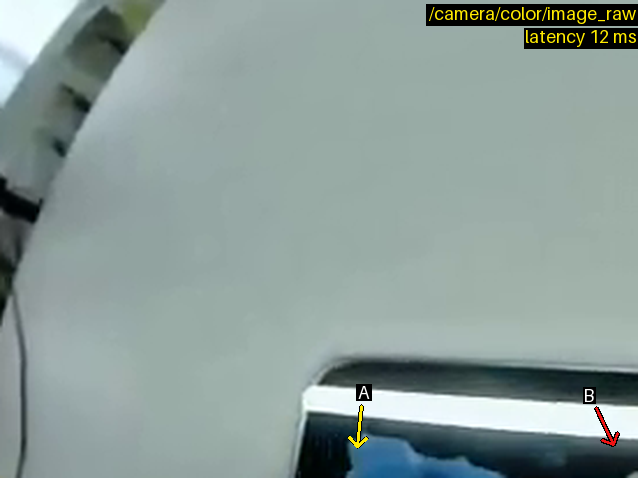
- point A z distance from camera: 0.117 metres
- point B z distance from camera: 0.100 metres
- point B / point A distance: 0.068 metres
